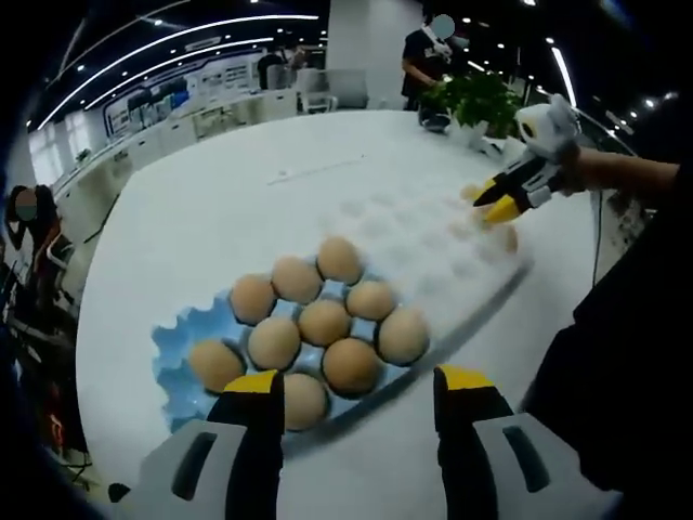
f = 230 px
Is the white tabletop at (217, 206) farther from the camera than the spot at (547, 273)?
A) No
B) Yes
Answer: B
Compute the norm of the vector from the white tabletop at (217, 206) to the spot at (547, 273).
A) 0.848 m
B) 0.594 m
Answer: B
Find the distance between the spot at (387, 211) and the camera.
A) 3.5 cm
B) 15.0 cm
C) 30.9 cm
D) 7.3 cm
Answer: C
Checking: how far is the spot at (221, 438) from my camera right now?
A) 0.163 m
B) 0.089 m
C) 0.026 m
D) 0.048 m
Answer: D
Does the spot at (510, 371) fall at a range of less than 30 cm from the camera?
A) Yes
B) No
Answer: A
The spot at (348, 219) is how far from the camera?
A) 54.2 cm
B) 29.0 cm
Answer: B
